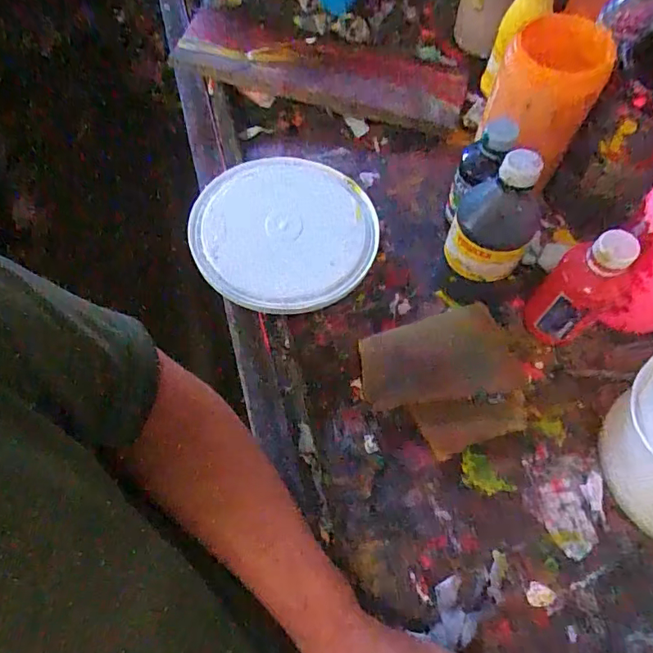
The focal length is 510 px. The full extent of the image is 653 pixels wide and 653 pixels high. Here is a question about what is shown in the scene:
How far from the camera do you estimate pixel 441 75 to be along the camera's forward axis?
73.3cm

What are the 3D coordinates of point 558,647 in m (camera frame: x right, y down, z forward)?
(0.186, 0.260, 0.402)

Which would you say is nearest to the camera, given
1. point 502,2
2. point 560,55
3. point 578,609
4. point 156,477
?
point 156,477

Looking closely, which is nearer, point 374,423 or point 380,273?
point 374,423

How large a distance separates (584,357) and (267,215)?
1.182 ft

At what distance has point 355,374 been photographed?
51.4 centimetres

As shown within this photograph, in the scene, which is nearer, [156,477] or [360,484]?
[156,477]

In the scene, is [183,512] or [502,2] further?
[502,2]

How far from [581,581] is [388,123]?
558mm

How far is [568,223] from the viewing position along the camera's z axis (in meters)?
0.610

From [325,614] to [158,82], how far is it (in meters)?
0.572

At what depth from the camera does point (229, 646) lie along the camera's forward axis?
0.315 metres

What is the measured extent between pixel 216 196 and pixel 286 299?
158mm

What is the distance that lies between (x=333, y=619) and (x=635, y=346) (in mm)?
411

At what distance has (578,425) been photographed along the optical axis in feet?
1.654

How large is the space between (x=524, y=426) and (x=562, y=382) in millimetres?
69

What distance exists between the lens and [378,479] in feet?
1.540

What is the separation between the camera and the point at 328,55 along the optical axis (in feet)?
2.322

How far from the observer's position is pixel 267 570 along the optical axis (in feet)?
1.100

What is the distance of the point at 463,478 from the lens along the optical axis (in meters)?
0.467

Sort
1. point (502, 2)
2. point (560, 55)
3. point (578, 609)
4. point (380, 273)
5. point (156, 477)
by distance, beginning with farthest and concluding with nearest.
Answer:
point (502, 2), point (380, 273), point (560, 55), point (578, 609), point (156, 477)

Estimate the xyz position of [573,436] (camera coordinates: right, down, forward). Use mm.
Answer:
(237, 108, 499)

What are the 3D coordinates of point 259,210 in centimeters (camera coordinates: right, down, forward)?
(-7.6, -12.5, 56.7)
